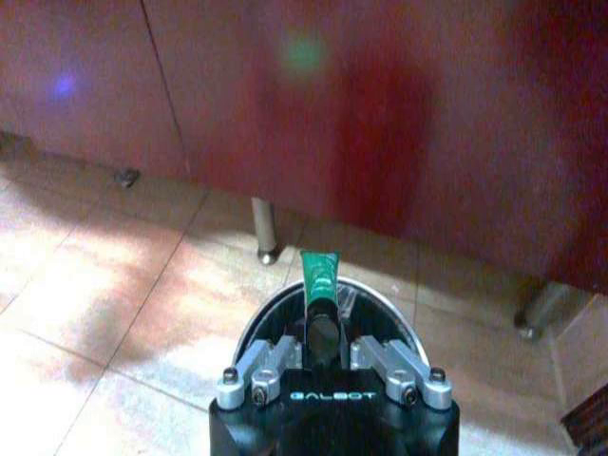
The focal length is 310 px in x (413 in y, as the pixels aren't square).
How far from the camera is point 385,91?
17.04 inches

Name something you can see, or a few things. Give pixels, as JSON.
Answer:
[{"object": "green stick", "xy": [317, 277]}]

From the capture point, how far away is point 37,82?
0.63m

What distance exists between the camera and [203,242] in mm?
852

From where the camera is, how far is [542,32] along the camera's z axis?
344mm

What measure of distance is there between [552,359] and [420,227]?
0.41m

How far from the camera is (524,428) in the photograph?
589 millimetres

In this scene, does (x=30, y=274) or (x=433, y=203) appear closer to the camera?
(x=433, y=203)

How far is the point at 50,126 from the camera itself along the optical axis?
0.70m

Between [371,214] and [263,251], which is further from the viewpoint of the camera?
[263,251]

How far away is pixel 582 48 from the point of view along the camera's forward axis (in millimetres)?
341

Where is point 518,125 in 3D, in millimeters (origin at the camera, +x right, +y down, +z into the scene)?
(280, -108, 406)

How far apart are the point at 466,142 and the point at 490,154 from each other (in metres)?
0.04

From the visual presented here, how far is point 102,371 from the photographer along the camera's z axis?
26.07 inches

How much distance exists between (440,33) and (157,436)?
0.69m

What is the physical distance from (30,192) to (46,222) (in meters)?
0.15

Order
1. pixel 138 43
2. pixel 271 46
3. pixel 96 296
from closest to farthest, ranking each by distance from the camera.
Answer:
pixel 271 46 < pixel 138 43 < pixel 96 296

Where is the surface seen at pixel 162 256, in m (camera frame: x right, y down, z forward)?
(-0.384, 0.044, 0.826)
